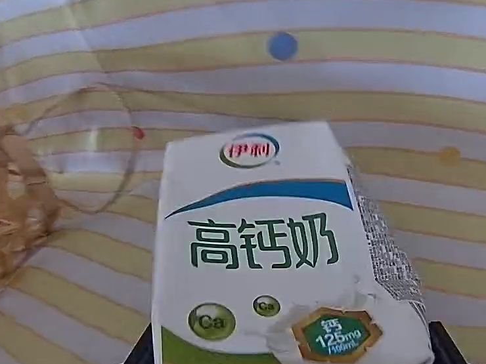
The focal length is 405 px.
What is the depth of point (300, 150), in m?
0.140
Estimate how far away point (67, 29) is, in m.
0.145
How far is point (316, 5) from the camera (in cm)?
13.1
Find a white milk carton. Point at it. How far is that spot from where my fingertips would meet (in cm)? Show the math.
Where the fingertips would meet: pixel (297, 337), depth ≈ 12.9 cm
White milk carton: pixel (269, 284), depth ≈ 10.5 cm
Ahead = object depth − fingertip depth = 10.5 − 12.9 = -2.4 cm
Right of the fingertips ≈ -0.7 cm
Down from the fingertips ≈ -2.1 cm
Straight-line distance = √(ahead² + right² + down²) = √((-2.4)² + (-0.7)² + (-2.1)²) = 3.3 cm
